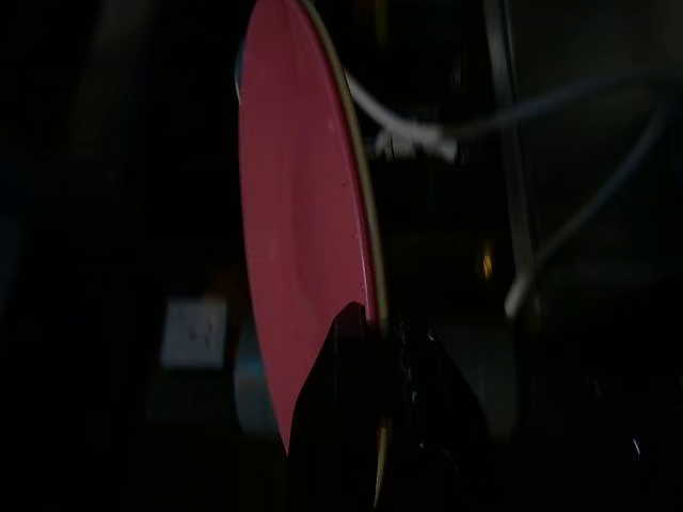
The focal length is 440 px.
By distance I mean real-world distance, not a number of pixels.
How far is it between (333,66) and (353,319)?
5.8cm

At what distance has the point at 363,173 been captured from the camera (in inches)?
3.76

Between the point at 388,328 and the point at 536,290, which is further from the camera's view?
the point at 536,290

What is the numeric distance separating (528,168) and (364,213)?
425 mm

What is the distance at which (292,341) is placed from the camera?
0.21 meters

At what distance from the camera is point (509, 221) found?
45.5 cm

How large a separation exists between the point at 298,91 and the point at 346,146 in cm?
7.5

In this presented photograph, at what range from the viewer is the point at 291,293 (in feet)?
0.70

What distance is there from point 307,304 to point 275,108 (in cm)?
8.7

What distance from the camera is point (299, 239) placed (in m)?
0.20

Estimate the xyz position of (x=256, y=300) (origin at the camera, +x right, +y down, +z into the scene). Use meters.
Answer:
(-0.053, 0.028, 0.261)

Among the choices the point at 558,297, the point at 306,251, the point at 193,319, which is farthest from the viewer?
the point at 193,319

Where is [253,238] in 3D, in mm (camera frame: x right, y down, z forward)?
(-54, -9, 255)

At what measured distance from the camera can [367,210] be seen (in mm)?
95

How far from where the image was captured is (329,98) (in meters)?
0.10

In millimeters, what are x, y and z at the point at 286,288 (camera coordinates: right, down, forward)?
(-30, 17, 220)

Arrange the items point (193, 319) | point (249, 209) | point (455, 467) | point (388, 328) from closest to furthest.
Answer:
point (455, 467) → point (388, 328) → point (249, 209) → point (193, 319)

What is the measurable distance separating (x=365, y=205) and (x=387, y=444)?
0.05 m

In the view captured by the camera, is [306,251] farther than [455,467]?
Yes

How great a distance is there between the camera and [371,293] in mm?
93

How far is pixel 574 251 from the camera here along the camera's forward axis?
41.0cm

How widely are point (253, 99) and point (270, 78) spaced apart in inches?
1.23

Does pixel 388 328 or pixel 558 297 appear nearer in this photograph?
pixel 388 328
